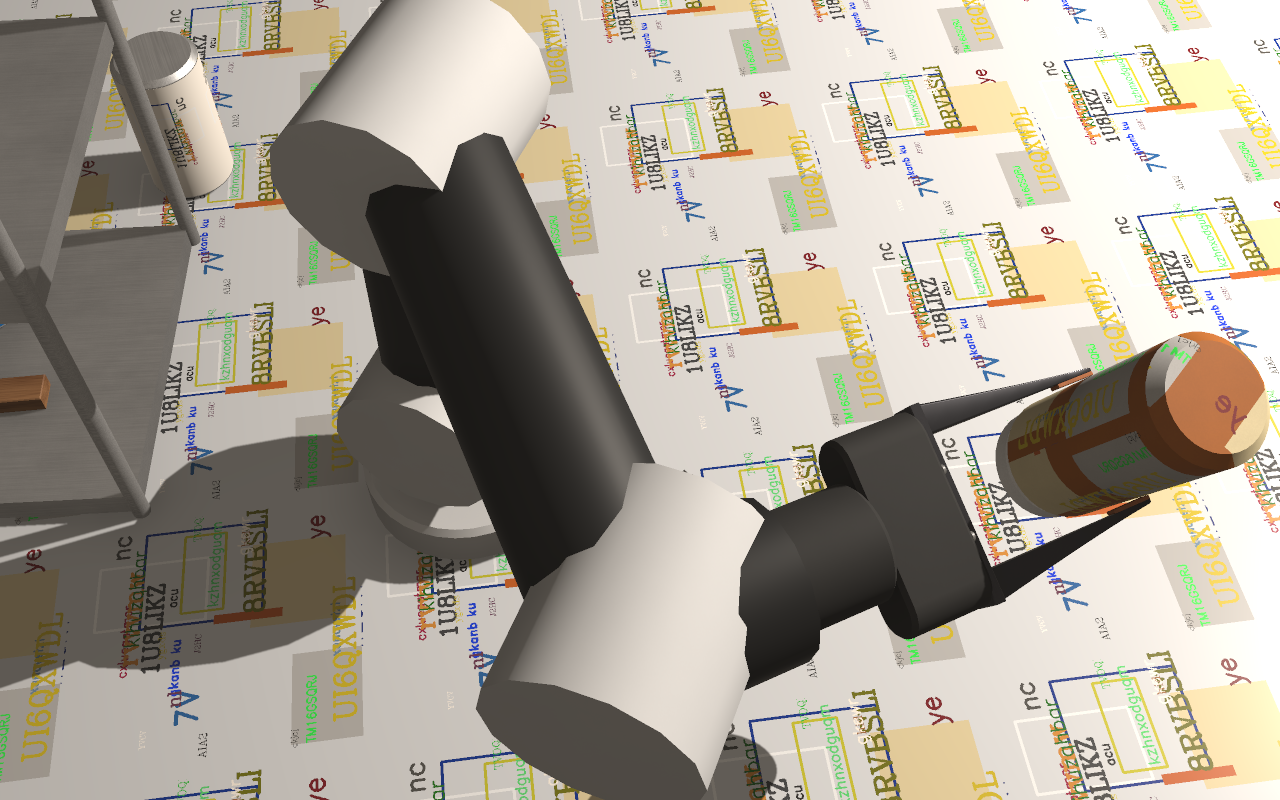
[INFO] the jar near <1136, 428> distance to camera: 67 centimetres
[INFO] depth at the point at <387, 300>: 81 centimetres
[INFO] the can near <179, 111> distance from lens: 111 centimetres
[INFO] 3D distance between the point at <43, 485> and the jar near <1136, 428>: 71 centimetres
